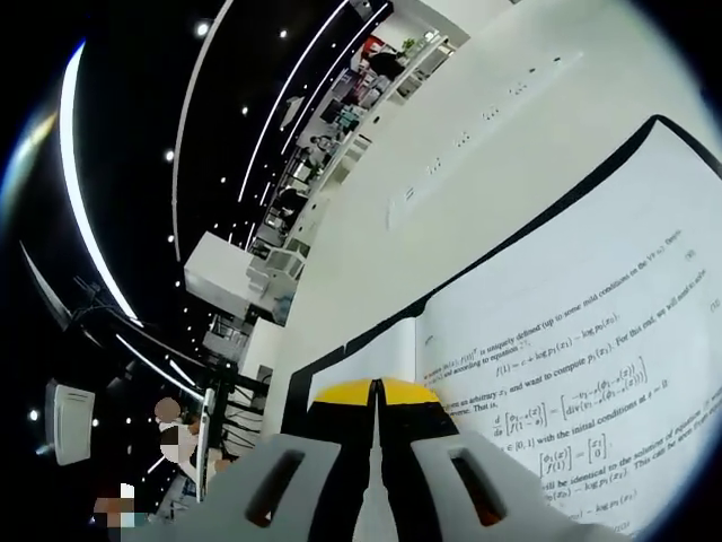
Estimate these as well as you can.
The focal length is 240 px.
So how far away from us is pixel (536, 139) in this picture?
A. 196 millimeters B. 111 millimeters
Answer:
B. 111 millimeters
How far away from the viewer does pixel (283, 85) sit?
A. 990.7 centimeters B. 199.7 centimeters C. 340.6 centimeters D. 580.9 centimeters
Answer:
C. 340.6 centimeters
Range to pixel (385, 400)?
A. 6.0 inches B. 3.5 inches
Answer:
B. 3.5 inches
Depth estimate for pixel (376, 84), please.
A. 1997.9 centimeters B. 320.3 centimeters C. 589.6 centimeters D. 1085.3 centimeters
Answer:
B. 320.3 centimeters
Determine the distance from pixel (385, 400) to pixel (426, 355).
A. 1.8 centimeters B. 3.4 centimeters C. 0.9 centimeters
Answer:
B. 3.4 centimeters
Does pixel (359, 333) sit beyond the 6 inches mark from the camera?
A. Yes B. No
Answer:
A. Yes
